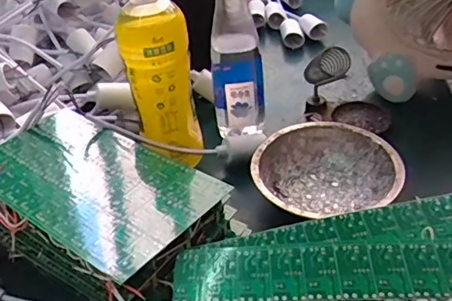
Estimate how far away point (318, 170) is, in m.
0.438
